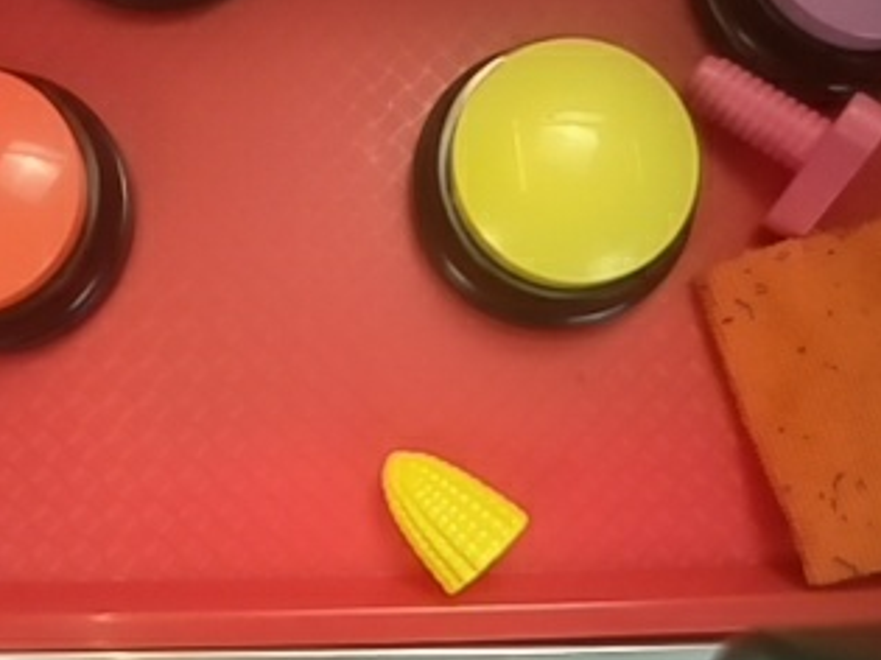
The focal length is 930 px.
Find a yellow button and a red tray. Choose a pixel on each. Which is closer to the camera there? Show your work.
Yellow button: at (571, 144), depth: about 25.4 cm
Red tray: at (155, 479), depth: about 28.2 cm
Comparison: 25.4 < 28.2
Answer: yellow button
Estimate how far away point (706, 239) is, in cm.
28.8
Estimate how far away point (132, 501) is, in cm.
28.1
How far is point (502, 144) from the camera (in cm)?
25.5
